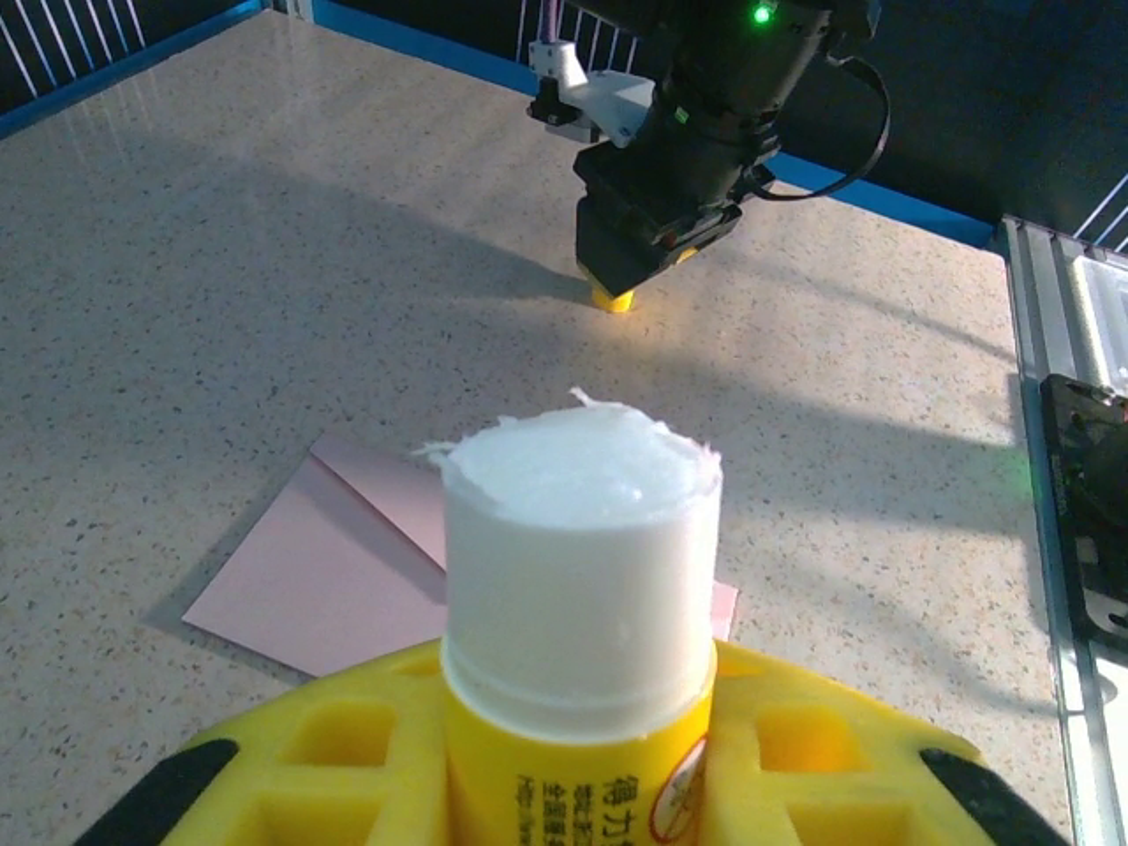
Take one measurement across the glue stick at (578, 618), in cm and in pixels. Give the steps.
Actual span ≈ 2.3 cm
Endpoints: (450, 618), (709, 618)
Span in pixels = 709 − 450 = 259 px
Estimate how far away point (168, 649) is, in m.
0.274
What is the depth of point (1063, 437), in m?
0.427
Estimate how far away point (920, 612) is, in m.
0.339
